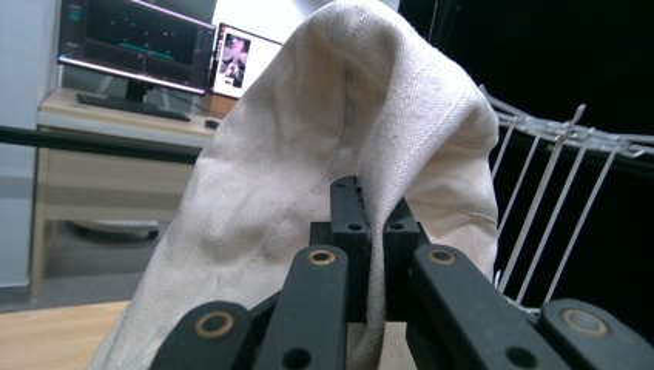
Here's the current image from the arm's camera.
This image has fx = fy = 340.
Query: Tell me if pixel (x=77, y=125) is nearer to the camera than 300 cm. Reply YES or NO.
Result: YES.
Query: Pixel (x=108, y=285) is how far from the camera (cm)? Digits only.
Result: 142.9
Query: How far into the scene is pixel (x=627, y=270), counting from the camera (cm)? Digits only.
Result: 60.7
Query: Please report the distance between the lens and pixel (x=84, y=187). (in cm) Digits only.
Result: 126.6
Query: How far back from the lens is pixel (x=438, y=264) (cm)? Digits only.
Result: 7.0
